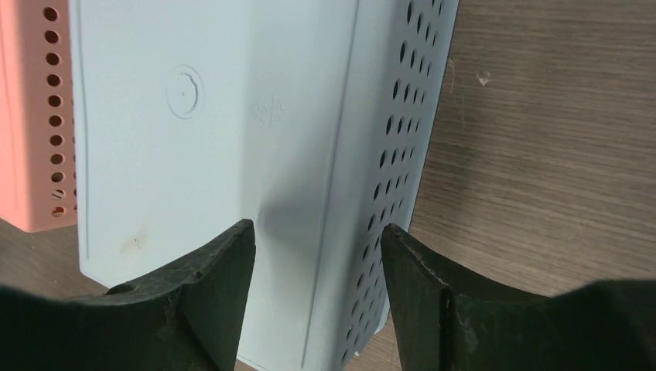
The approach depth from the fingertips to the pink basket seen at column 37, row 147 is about 9.9 cm.
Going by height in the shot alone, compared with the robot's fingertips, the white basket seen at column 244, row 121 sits higher.
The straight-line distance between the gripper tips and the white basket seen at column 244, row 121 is 5.7 cm.
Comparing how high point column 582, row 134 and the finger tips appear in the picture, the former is higher.
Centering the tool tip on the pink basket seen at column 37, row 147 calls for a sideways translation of 20.8 cm to the left.
